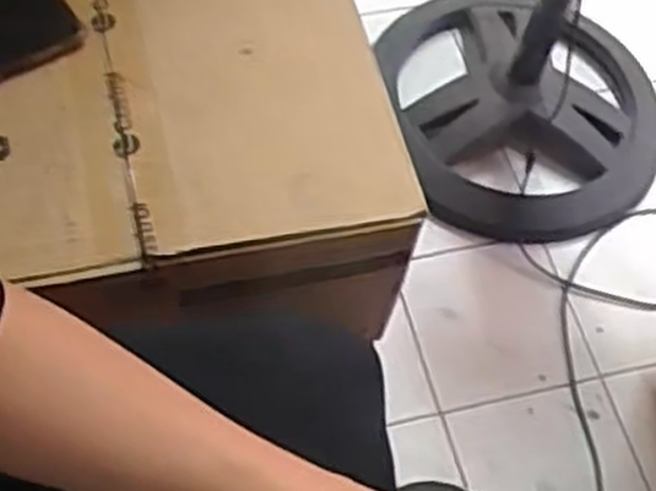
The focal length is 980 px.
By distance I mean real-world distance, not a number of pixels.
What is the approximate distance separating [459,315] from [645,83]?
0.439 meters

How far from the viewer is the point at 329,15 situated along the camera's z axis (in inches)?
32.07

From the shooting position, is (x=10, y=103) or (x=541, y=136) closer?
(x=10, y=103)

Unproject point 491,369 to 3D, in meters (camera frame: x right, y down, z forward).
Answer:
(0.195, 0.148, 1.181)

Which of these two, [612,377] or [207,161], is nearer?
[207,161]

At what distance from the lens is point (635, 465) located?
1142 mm

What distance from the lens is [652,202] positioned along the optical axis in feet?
4.305

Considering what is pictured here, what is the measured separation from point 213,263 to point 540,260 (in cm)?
67.2

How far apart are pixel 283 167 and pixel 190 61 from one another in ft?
0.387

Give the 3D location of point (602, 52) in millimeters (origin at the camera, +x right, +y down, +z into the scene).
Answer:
(380, -269, 1372)

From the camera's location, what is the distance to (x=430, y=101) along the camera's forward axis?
4.348 ft

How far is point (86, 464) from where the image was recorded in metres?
0.455

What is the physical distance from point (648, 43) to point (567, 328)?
0.644m

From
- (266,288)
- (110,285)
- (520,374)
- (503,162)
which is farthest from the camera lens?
(503,162)

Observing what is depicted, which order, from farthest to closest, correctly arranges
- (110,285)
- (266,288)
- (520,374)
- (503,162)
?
(503,162) → (520,374) → (266,288) → (110,285)

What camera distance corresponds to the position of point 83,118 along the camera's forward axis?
71.6cm

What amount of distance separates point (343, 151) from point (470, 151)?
0.622 m

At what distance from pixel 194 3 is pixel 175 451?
43.0 centimetres

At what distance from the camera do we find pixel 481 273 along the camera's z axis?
1244mm

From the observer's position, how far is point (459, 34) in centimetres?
143.5

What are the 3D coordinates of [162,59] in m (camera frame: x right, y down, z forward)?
(-0.127, -0.143, 0.748)

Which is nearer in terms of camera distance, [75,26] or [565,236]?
[75,26]

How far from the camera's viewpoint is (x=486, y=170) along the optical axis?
1.305 metres
